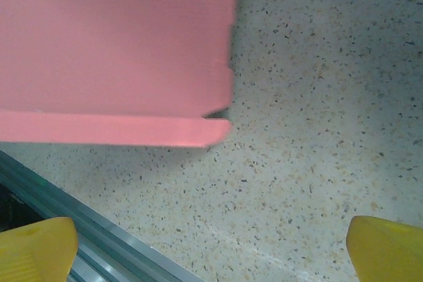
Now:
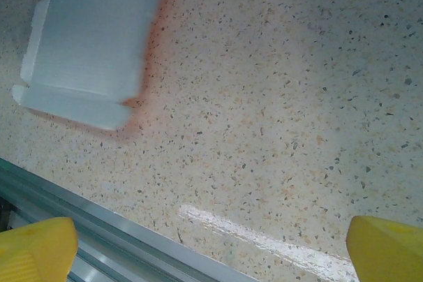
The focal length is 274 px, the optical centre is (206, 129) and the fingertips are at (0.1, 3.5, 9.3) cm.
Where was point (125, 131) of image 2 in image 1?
[165, 168]
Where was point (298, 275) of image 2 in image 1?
out of view
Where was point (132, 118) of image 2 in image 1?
[174, 156]
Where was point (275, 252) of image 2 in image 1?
out of view
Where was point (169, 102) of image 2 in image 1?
[213, 146]
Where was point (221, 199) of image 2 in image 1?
[264, 251]
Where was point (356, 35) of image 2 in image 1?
[419, 102]
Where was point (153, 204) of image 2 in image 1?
[192, 245]
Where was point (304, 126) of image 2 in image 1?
[357, 190]
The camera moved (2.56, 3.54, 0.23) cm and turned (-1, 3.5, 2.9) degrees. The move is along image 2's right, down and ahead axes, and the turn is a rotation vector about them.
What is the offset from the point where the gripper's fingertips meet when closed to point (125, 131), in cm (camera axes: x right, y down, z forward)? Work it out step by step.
In image 1: (165, 168)
Lens distortion: small
Corrected for the turn = (165, 168) rotated by (1, -3.5, -2.9) degrees = (150, 166)
Parallax in y = 166 - 131 = 35 px
Pixels from centre = 166 - 129 = 37 px
Depth = (focal length * move down - pixels from centre * move ahead) / parallax = (274 * 3.54 - 37 * 0.23) / 35 = (969.96 - 8.51) / 35 = 961.45 / 35 = 27.5 cm
Right of the camera = (x - centre x) * depth / focal length = (125 - 206) * 27.5 / 274 = -8.1 cm
Down from the camera = (y - centre y) * depth / focal length = (131 - 129) * 27.5 / 274 = 0.2 cm
From the fingertips = (right, down, depth) - fingertips = (-8.1, 0.2, 27.5) - (0.1, 3.5, 9.3) = (-8.2, -3.3, 18.2) cm
Would closing now pinch that exact spot? no
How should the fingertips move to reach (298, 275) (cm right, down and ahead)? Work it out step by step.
In image 1: out of view, so can't triangulate
Depth by eye ≈ 18.4 cm
Right of the camera = (x - centre x) * depth / focal length = (298 - 206) * 18.4 / 274 = 6.2 cm
Down from the camera = (y - centre y) * depth / focal length = (275 - 129) * 18.4 / 274 = 9.8 cm
From the fingertips = (right, down, depth) - fingertips = (6.2, 9.8, 18.4) - (0.1, 3.5, 9.3) = (6.1, 6.3, 9.1) cm
Would closing now pinch that exact spot? no
